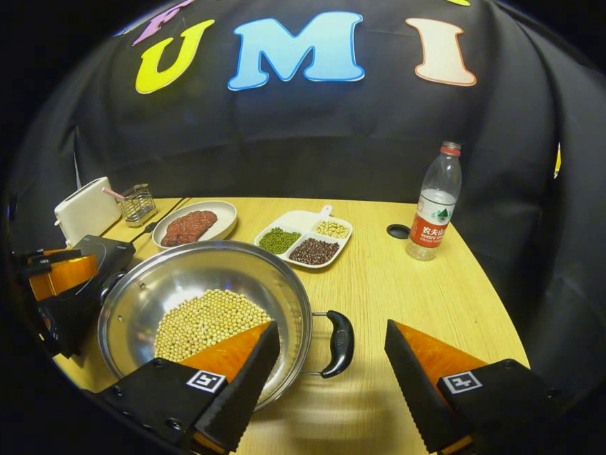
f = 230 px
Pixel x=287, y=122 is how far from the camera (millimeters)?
523 millimetres

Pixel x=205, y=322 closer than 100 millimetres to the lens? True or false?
false

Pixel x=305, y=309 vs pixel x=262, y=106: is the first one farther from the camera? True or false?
false

